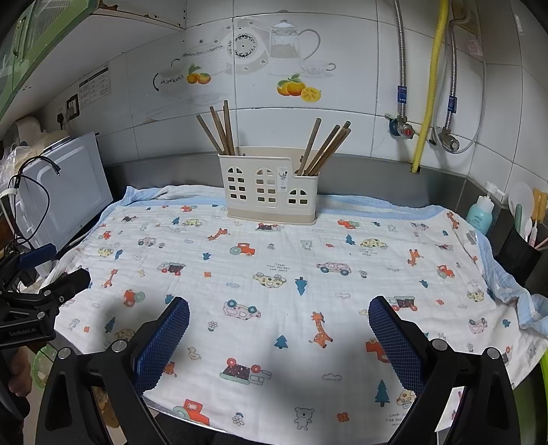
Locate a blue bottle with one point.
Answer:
(481, 212)

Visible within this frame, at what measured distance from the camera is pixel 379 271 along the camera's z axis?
0.340 m

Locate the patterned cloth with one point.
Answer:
[278, 280]

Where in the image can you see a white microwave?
[64,192]

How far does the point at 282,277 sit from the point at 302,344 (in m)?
0.117

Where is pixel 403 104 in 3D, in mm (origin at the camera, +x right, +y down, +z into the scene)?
(286, -270, 392)

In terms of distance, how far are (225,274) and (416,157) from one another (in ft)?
1.695

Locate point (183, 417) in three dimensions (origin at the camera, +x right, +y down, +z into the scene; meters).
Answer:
(-0.100, 0.207, 0.158)

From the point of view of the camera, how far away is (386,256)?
14.51 inches

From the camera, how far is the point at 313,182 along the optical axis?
41.1 cm

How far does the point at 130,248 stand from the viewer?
0.405m

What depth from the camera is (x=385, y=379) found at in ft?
0.622

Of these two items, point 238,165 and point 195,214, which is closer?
point 238,165

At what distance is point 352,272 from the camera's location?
0.344m

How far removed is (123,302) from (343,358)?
1.106 feet

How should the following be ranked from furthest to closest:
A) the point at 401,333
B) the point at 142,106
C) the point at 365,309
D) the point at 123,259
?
the point at 142,106 → the point at 123,259 → the point at 365,309 → the point at 401,333

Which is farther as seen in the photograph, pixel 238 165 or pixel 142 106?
pixel 142 106

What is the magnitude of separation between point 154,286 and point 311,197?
327 millimetres

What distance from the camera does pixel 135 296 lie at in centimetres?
30.3

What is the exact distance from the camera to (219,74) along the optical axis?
44.5 cm

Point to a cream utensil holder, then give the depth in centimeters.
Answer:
(271, 185), 42.5 centimeters
